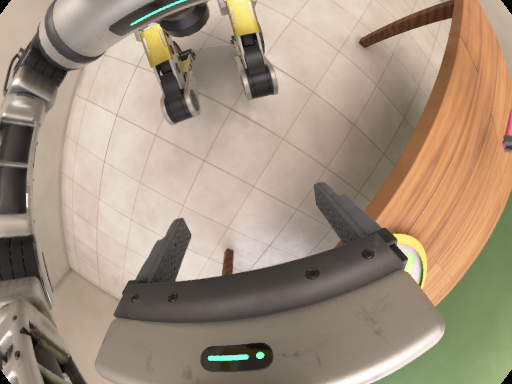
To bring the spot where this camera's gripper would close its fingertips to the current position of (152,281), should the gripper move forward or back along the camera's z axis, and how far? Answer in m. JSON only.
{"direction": "back", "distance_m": 0.066}

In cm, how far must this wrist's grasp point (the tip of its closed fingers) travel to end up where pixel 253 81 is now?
41.8

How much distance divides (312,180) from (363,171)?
1.135ft

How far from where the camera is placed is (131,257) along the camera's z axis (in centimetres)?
118.8

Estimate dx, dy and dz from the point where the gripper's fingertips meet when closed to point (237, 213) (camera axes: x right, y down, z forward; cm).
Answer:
(-10.1, 10.8, 92.3)

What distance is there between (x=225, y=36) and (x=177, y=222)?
966 millimetres

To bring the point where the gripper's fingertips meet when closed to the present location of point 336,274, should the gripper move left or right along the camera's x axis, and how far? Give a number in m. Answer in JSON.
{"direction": "right", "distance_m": 0.031}

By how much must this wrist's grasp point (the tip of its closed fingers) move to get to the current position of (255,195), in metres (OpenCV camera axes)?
(0.003, 0.003, 0.884)

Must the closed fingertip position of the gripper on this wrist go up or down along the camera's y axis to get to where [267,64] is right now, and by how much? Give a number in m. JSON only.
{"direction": "up", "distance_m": 0.365}

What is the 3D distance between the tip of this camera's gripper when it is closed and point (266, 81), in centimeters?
42.1

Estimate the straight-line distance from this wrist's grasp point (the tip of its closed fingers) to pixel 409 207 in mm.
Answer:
291

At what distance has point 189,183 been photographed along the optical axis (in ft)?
3.23

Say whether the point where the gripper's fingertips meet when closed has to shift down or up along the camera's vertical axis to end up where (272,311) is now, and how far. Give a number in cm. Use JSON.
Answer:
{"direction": "down", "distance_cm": 1.8}

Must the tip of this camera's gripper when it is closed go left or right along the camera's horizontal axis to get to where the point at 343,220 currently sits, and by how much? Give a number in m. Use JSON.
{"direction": "right", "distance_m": 0.055}

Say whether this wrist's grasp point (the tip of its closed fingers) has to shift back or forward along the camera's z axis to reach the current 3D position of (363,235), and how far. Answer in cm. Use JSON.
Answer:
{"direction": "back", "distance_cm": 7.3}

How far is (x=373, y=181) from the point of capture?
3.430 ft

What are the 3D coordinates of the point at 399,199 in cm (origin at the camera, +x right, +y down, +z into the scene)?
(23.2, 1.2, 24.2)

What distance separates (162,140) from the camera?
882 mm

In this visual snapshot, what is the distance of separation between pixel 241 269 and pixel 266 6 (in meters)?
1.64

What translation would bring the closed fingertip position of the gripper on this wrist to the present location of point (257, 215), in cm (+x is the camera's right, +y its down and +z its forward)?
(1.4, 12.1, 93.5)
